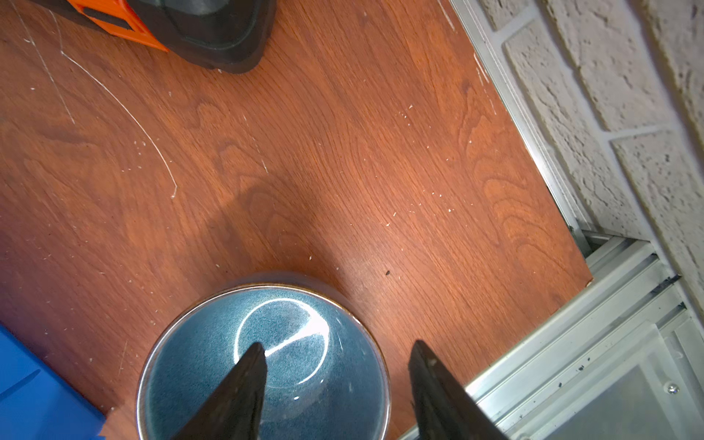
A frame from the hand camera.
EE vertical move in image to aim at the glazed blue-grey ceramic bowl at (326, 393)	down
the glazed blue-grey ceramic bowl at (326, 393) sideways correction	0.7 cm to the left
